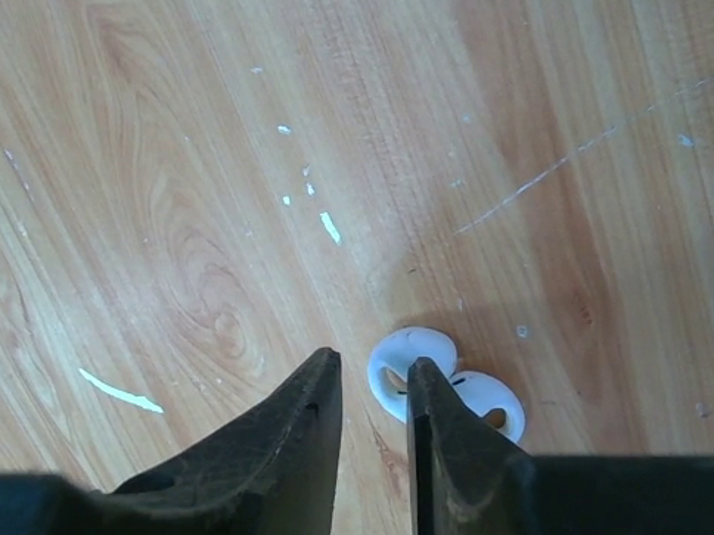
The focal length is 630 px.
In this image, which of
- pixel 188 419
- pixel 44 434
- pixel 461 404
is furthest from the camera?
pixel 44 434

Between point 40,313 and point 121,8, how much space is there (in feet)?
0.36

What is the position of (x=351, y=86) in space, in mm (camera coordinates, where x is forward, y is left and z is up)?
(146, 1, 41)

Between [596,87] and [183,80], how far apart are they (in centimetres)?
9.9

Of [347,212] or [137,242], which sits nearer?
[347,212]

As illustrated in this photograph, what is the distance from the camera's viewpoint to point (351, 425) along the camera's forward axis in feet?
0.61

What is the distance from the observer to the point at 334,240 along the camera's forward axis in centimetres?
16.4

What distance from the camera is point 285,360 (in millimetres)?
186

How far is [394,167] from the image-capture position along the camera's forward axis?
14.9 centimetres

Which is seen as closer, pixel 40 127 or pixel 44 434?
pixel 40 127

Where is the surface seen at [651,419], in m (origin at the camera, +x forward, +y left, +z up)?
(0.149, -0.072, -0.037)

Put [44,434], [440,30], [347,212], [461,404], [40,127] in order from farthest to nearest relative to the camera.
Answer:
1. [44,434]
2. [40,127]
3. [347,212]
4. [440,30]
5. [461,404]

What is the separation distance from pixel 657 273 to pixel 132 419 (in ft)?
0.58

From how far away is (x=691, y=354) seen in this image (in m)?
0.14

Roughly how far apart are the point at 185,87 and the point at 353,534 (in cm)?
14.5

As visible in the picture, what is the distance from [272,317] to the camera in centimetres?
18.1

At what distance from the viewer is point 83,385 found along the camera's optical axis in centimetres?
22.5

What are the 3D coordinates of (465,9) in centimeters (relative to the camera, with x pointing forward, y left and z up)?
(13.0, -2.2, 5.3)

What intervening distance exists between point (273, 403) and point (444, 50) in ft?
0.27

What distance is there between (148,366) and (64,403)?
4.9 cm

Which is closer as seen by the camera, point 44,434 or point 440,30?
point 440,30

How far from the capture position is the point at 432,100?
0.14 m

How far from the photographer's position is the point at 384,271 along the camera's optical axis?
16.1 centimetres
